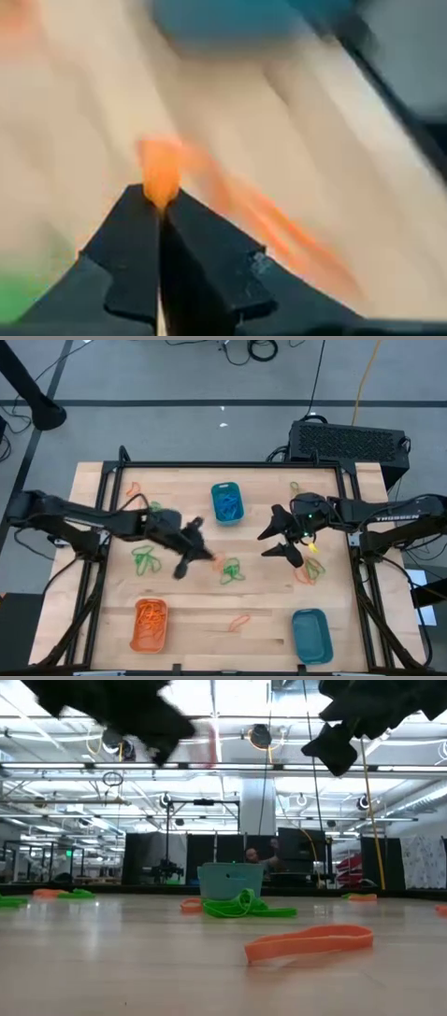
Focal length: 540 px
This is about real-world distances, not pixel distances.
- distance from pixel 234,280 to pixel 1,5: 39.1 centimetres
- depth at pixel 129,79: 38.8 centimetres
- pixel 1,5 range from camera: 39.1 centimetres
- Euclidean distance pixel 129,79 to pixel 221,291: 33.7 centimetres
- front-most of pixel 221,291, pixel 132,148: Pixel 221,291
